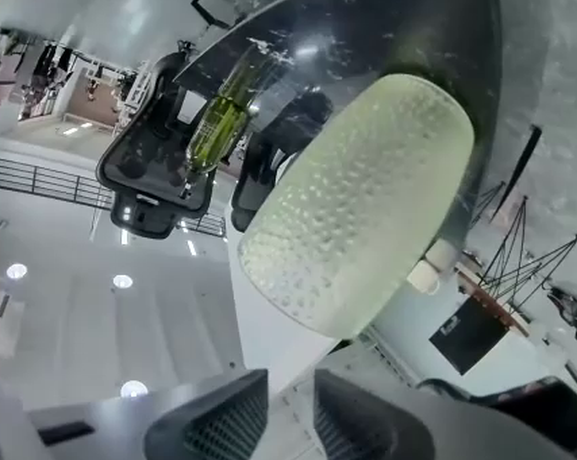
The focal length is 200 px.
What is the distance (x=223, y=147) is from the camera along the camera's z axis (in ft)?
1.106

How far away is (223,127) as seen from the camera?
0.316 meters

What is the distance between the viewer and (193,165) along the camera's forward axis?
12.89 inches

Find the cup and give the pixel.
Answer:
[357,204]

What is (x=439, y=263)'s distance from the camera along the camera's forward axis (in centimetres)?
56.4

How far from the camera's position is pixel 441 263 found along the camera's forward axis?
0.562 m

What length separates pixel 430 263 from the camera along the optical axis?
58.3 centimetres
